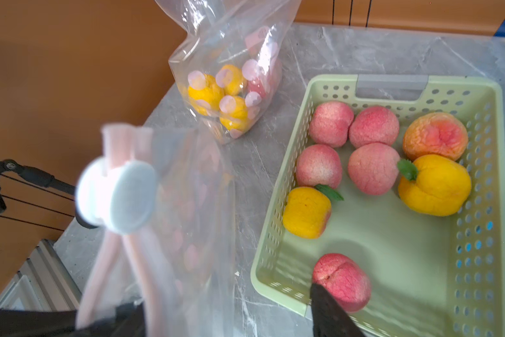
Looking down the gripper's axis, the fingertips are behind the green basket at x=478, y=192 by 137 mm.
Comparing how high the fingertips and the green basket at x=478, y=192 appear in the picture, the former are lower.
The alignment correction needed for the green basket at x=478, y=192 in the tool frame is 253 mm to the right and 32 mm down.
